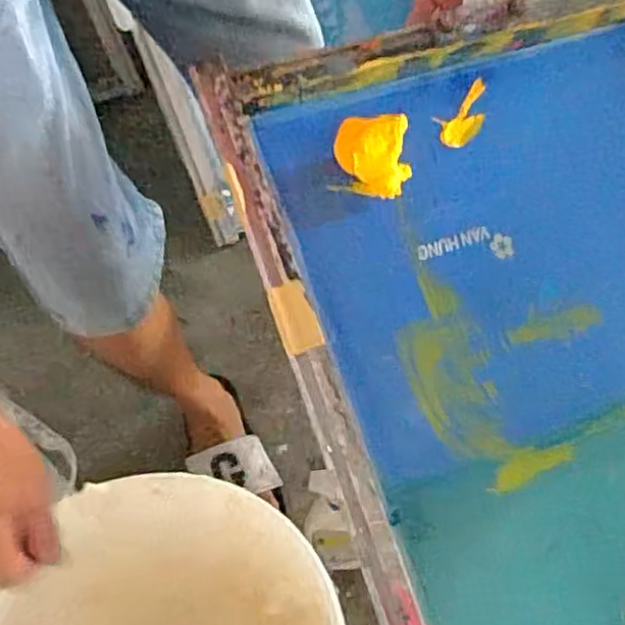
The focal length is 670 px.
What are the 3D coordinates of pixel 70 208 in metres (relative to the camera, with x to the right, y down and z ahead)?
(-0.175, -0.076, 0.536)

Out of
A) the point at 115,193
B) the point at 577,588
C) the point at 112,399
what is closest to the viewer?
the point at 577,588

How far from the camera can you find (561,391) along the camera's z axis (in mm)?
474

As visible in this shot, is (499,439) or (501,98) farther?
(501,98)

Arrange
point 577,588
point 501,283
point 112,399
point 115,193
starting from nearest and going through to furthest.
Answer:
point 577,588 → point 501,283 → point 115,193 → point 112,399

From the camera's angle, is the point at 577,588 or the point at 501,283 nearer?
the point at 577,588

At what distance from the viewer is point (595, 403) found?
0.47 m

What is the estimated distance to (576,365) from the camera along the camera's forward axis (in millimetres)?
478

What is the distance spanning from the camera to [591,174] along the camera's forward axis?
0.51 m

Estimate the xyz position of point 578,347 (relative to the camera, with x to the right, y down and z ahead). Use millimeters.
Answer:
(202, 27, 481)

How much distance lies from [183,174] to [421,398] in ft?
2.72

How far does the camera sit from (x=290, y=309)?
453 millimetres

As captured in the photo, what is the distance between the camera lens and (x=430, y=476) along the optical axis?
17.73 inches

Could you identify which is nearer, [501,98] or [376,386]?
[376,386]

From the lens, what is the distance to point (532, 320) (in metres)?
0.48

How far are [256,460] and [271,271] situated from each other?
50.1cm

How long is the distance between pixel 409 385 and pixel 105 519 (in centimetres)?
33.3

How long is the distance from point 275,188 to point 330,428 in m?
0.18

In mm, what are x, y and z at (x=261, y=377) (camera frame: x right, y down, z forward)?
(-69, 100, 1019)

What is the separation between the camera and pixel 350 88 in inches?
19.88

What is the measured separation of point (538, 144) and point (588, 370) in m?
0.18

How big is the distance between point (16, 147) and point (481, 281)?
1.112 feet

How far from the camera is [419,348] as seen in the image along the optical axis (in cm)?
47.3
